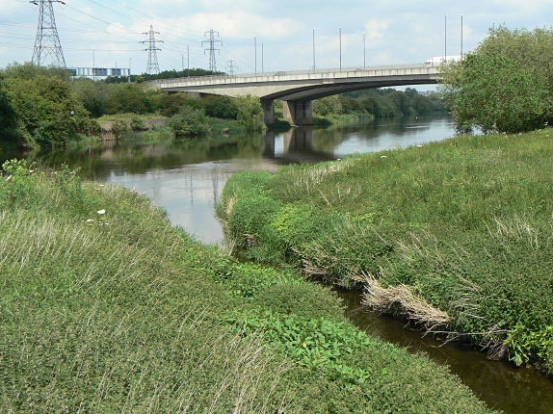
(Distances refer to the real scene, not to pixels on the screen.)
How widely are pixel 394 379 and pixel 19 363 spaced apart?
435 cm

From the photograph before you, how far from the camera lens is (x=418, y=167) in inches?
835

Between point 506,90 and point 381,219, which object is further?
point 506,90

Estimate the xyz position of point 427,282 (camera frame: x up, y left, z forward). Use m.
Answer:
(-1.49, -2.97, 12.05)

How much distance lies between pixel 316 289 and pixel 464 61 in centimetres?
3371

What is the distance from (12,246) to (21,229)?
1.45 meters

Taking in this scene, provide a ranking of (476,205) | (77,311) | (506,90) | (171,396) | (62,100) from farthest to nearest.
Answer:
(62,100) > (506,90) > (476,205) > (77,311) > (171,396)

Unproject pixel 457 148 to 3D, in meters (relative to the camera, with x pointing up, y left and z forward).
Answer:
(2.52, -7.82, 26.49)

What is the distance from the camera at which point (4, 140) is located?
51.2 metres

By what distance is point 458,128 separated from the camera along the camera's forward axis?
1777 inches

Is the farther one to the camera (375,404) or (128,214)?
(128,214)

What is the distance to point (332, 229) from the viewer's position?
15.6m

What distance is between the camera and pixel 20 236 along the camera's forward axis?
10819mm

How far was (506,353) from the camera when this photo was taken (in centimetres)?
1087

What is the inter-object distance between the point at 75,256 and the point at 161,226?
19.4ft

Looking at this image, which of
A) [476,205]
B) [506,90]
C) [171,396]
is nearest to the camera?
[171,396]

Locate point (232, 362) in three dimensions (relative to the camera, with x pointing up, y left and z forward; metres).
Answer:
(-1.85, 0.52, 7.30)

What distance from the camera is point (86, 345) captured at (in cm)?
674

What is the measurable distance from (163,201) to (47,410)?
73.8ft

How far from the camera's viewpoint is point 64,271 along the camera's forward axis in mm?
9592

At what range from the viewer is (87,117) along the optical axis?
64.6 m

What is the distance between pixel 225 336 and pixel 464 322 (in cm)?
493

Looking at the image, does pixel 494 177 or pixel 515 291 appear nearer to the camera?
pixel 515 291
